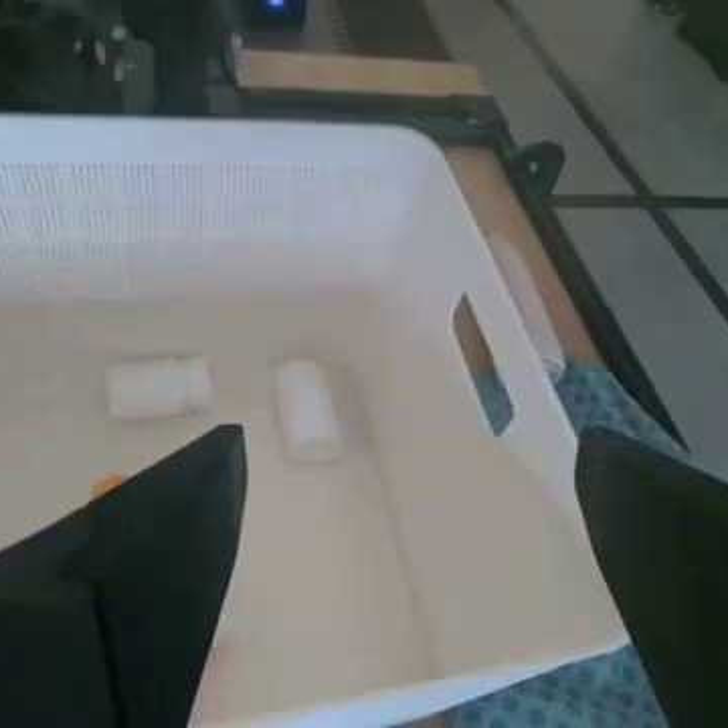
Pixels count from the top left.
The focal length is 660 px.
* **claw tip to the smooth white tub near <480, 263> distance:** 24.2 cm
